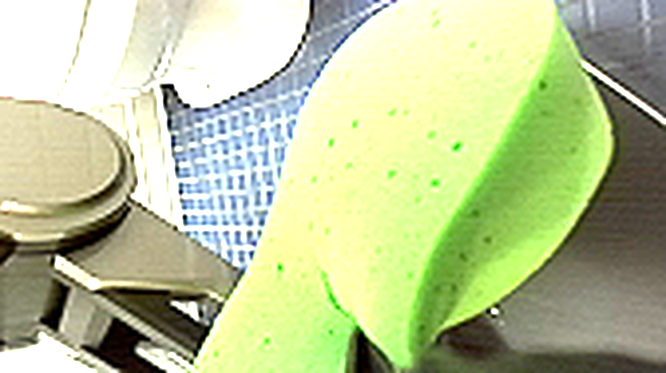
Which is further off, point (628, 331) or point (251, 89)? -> point (251, 89)
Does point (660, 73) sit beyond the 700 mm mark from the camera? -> no
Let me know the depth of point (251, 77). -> about 806 mm
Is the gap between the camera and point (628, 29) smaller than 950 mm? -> yes
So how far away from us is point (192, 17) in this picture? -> about 603 mm
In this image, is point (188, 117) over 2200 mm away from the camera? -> no
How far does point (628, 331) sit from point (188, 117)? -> about 1095 mm
